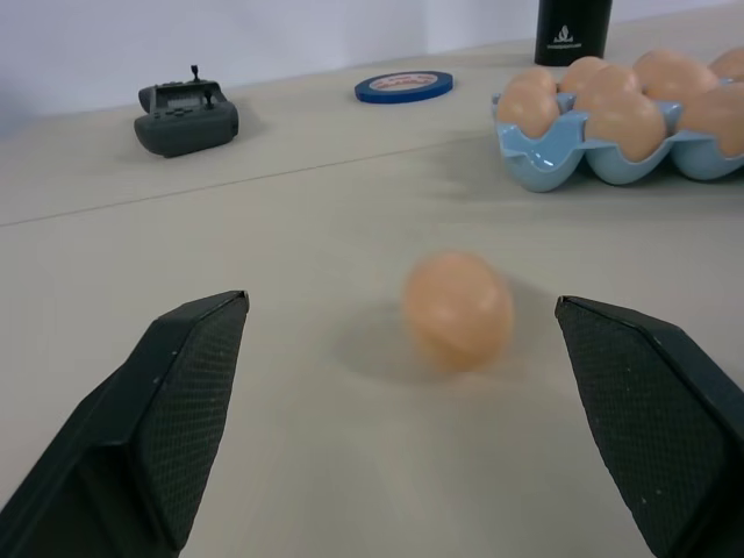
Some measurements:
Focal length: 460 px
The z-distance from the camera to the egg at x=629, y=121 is 23.9 cm.
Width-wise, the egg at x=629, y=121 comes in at 4.1 cm.
